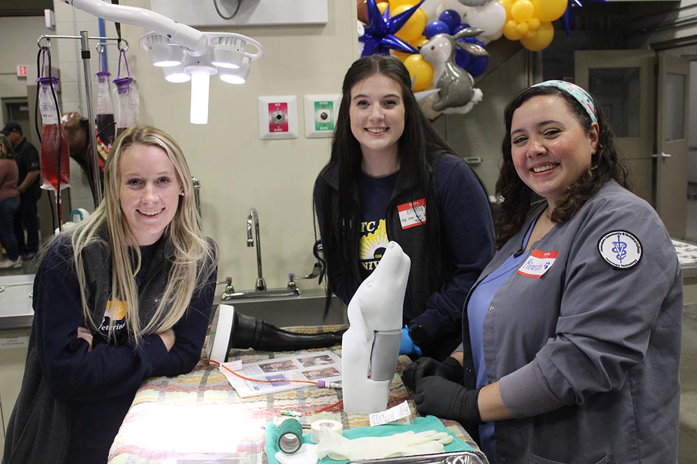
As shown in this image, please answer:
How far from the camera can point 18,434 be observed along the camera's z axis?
1.51 meters

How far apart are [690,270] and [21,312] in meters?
2.77

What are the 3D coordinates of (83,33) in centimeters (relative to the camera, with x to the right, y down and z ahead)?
(-102, -77, 230)

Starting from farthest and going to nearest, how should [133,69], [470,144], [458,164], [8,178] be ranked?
[470,144], [8,178], [133,69], [458,164]

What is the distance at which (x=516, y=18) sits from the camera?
4.16 metres

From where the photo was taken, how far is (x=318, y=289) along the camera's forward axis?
2.72m

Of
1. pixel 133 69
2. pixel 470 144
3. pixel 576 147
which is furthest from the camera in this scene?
pixel 470 144

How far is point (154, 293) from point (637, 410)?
3.88 ft

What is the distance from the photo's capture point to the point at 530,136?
4.29 ft

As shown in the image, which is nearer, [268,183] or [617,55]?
[268,183]

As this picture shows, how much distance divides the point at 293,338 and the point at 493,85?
4699 mm

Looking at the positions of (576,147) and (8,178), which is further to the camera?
(8,178)

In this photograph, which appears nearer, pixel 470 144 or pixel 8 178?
pixel 8 178

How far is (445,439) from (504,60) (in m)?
4.73

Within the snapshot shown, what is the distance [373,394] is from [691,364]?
299cm

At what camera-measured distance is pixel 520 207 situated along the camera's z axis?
1.55m

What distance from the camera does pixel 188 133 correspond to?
8.45 ft

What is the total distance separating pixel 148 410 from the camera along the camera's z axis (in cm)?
137

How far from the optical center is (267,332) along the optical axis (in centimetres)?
177

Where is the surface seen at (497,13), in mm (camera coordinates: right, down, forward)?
(994, -1457, 3965)

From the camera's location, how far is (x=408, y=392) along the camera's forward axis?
1.49m

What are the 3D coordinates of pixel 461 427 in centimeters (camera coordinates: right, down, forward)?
(24, 42, 128)

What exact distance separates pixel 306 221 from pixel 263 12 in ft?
3.02
